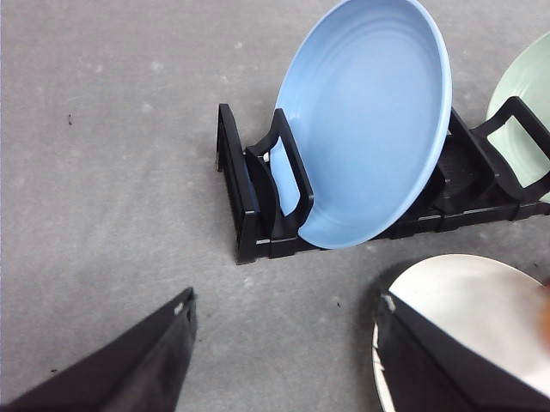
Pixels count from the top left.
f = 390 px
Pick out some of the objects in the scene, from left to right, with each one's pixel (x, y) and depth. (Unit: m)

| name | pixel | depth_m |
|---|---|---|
| blue plate | [365, 98] | 0.324 |
| black dish rack | [471, 183] | 0.378 |
| white plate | [491, 308] | 0.359 |
| light green plate | [528, 77] | 0.447 |

